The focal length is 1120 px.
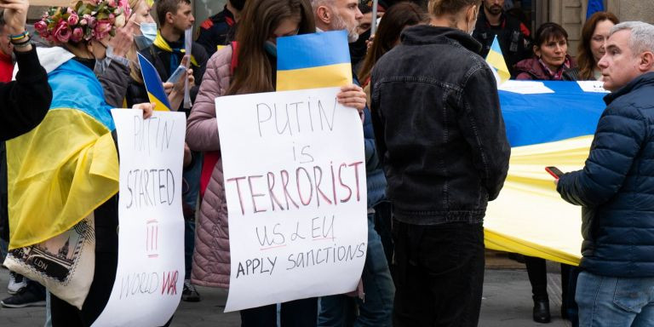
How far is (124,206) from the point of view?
14.6ft

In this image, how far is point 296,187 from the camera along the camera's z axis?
4562 millimetres

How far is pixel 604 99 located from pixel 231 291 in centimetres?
183

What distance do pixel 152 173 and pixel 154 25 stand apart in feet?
6.05

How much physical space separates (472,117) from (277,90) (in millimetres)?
858

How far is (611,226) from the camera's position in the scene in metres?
4.70

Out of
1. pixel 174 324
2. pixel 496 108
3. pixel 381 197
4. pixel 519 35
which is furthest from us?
pixel 519 35

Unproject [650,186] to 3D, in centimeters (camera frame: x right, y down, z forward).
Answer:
(134, 9, 464)

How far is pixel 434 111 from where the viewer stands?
14.1ft

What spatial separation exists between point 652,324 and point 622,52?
1176mm

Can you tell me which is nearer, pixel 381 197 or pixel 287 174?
pixel 287 174

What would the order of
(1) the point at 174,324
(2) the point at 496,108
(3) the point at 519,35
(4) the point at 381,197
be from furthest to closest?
(3) the point at 519,35 > (1) the point at 174,324 > (4) the point at 381,197 > (2) the point at 496,108

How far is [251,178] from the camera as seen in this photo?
14.6 ft

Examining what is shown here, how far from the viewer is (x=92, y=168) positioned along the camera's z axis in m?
4.35

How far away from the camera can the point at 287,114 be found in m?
4.57

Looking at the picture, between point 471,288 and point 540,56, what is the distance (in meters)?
4.28

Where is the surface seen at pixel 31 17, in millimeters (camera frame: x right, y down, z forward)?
(-2567, -1267, 9727)

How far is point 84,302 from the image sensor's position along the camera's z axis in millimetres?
4551

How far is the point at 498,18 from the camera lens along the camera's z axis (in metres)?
10.3

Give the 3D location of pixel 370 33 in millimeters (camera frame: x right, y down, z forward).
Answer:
(300, -906, 7820)

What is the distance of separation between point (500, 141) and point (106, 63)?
1833 mm

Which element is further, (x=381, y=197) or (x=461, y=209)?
(x=381, y=197)
